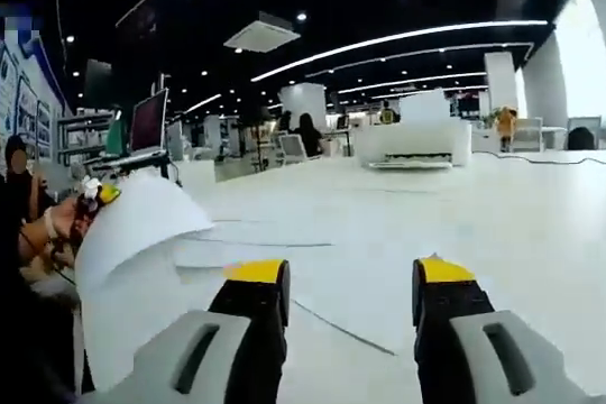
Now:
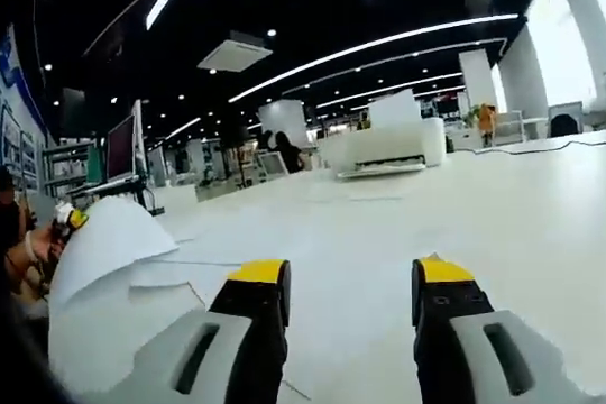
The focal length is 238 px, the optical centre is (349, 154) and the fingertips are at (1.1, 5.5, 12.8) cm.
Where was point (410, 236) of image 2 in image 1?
[430, 234]
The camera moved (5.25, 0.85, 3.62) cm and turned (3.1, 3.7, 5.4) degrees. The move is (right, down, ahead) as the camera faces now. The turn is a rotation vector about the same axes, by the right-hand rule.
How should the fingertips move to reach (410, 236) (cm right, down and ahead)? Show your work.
Same point in image 1: (430, 234)
Lens distortion: too large to triangulate
Estimated depth ≈ 25.6 cm
Right of the camera ≈ 7.0 cm
Down from the camera ≈ 9.4 cm
From the fingertips = (right, down, depth) - fingertips = (7.0, 9.4, 25.6) - (1.1, 5.5, 12.8) = (5.9, 3.9, 12.8) cm
Between the fingers? no
